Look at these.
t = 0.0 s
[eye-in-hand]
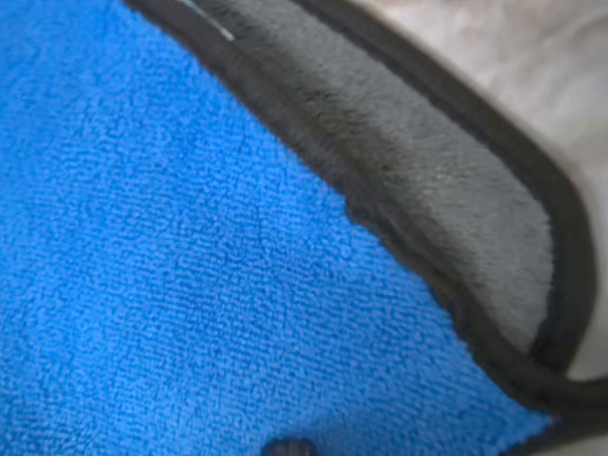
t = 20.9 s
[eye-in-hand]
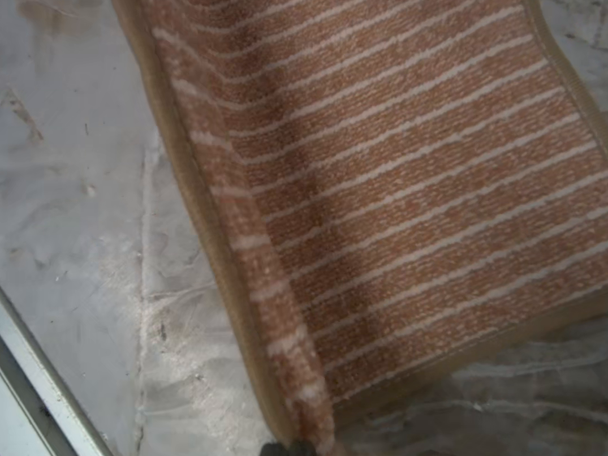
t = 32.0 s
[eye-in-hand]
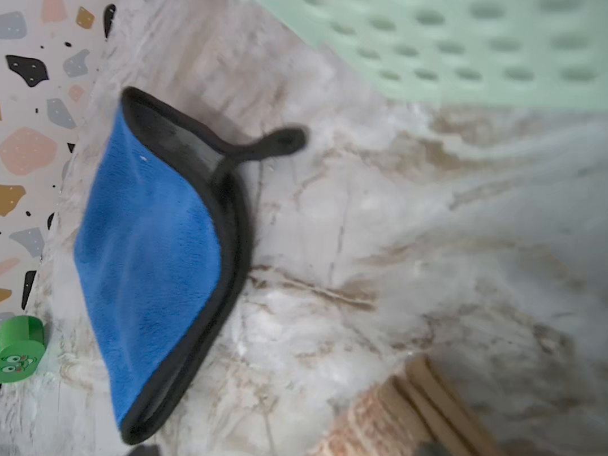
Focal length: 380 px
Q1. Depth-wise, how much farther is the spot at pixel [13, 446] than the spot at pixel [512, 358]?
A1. It's 260 millimetres deeper.

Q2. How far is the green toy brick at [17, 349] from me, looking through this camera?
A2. 355 millimetres from the camera.

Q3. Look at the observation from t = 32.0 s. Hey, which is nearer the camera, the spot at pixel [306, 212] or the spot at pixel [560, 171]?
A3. I'd say the spot at pixel [560, 171].

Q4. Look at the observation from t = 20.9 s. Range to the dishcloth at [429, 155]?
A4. Depth: 171 millimetres.

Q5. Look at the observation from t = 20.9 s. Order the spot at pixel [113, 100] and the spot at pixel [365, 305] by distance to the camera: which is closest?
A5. That would be the spot at pixel [365, 305].

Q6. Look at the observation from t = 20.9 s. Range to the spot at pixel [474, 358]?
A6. Looks like 155 millimetres.

